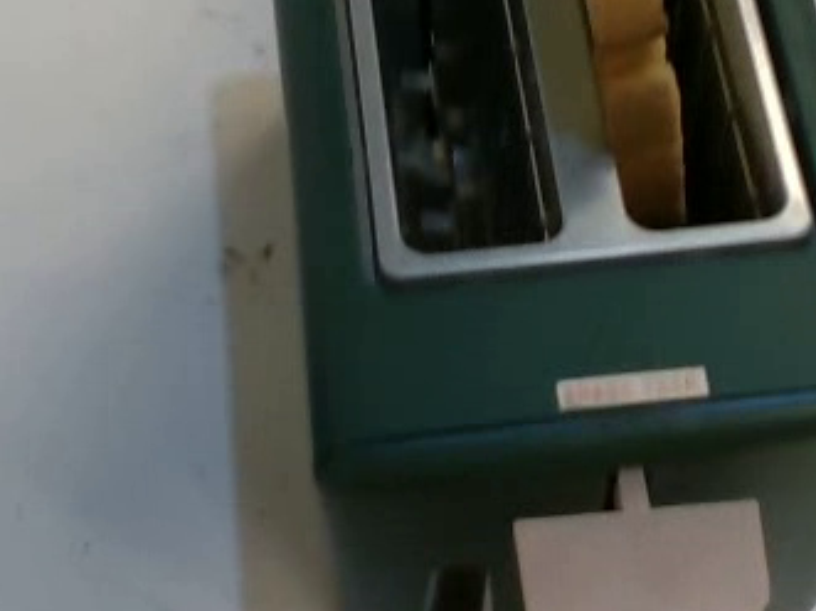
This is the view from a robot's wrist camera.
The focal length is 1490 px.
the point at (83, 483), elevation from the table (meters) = 0.00
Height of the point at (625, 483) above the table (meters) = 0.15
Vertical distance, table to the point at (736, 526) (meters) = 0.14
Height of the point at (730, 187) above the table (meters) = 0.13
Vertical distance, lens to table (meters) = 0.43
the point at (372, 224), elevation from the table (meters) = 0.16
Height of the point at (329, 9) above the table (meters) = 0.16
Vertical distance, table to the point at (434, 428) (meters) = 0.16
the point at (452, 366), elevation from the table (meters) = 0.16
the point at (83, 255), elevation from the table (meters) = 0.00
